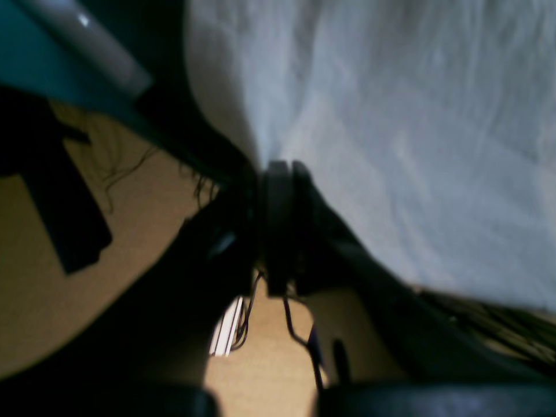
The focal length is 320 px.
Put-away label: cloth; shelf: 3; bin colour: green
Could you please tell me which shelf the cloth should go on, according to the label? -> Shelf 3
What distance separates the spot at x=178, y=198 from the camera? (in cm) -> 87.0 cm
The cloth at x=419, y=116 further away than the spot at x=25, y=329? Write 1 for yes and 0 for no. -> 0
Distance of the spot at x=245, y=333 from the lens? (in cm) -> 98.7 cm
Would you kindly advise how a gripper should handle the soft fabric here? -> Pinch it gently and lift slowly.
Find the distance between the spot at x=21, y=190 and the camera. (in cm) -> 74.7 cm
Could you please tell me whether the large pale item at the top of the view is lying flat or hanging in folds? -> It is hanging in loose, soft folds.
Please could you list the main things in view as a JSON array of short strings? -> ["light grey cloth", "dark gripper jaws", "teal surface", "brown floor", "dark cables", "black upright object at the left"]
